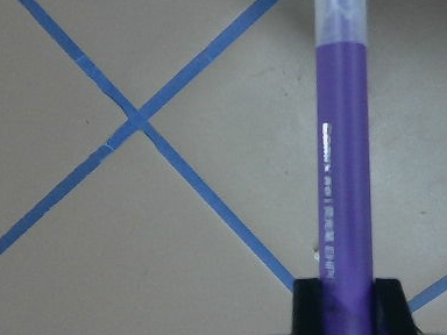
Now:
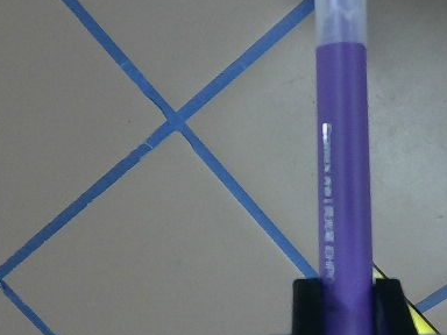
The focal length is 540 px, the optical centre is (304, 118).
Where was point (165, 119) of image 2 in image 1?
[127, 118]
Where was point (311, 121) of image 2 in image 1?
[284, 115]
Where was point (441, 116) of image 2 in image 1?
[421, 106]
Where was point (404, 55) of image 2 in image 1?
[380, 42]
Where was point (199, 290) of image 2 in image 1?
[169, 301]
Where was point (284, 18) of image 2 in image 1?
[252, 5]
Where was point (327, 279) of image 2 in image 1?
on the gripper
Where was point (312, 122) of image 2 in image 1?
[285, 117]
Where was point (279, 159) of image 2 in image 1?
[251, 158]
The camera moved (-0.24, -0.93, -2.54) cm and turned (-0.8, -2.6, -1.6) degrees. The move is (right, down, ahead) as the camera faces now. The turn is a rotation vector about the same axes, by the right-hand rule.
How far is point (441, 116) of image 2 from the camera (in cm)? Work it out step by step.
In image 1: (421, 106)
Lens distortion: small
Without the rotation = (421, 106) rotated by (0.8, 2.6, 1.6) degrees = (447, 102)
Shift in y = 102 - 116 = -14 px
Pixels from centre = 102 - 118 = -16 px
Depth = (focal length * move down - pixels from centre * move ahead) / shift = (540 * (-0.93) - (-16) * (-2.54)) / (-14) = (-502.2 - 40.64) / (-14) = -542.84 / (-14) = 38.8 cm
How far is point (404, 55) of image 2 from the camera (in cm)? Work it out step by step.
In image 1: (380, 42)
Lens distortion: small
Without the rotation = (380, 42) rotated by (0.8, 2.6, 1.6) degrees = (408, 36)
Shift in y = 36 - 55 = -19 px
Pixels from centre = 36 - 118 = -82 px
Depth = (focal length * move down - pixels from centre * move ahead) / shift = (540 * (-0.93) - (-82) * (-2.54)) / (-19) = (-502.2 - 208.28) / (-19) = -710.48 / (-19) = 37.4 cm
